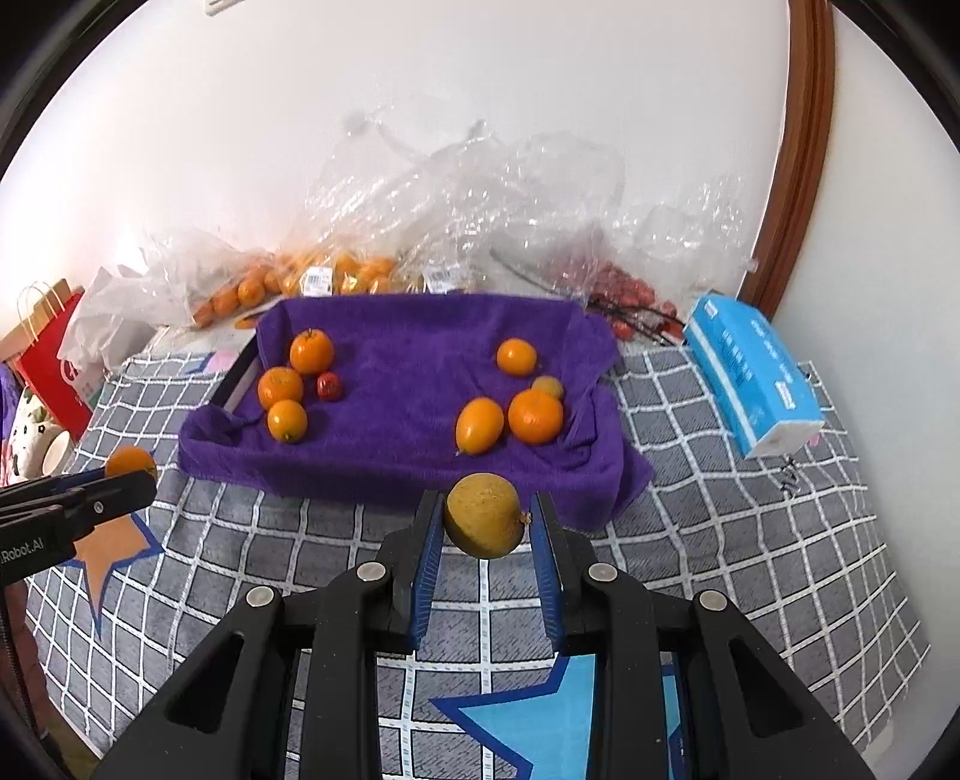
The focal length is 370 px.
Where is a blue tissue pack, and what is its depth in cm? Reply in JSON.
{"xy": [768, 404], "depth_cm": 22.8}
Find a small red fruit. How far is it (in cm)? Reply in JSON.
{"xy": [328, 383], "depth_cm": 28.7}
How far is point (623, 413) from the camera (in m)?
0.297
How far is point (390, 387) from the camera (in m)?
0.306
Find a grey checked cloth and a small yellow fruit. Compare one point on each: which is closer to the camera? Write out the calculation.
Grey checked cloth: at (791, 543), depth: about 19.9 cm
Small yellow fruit: at (485, 521), depth: about 10.8 cm
Comparison: 10.8 < 19.9
Closer: small yellow fruit
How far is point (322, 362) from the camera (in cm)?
30.8
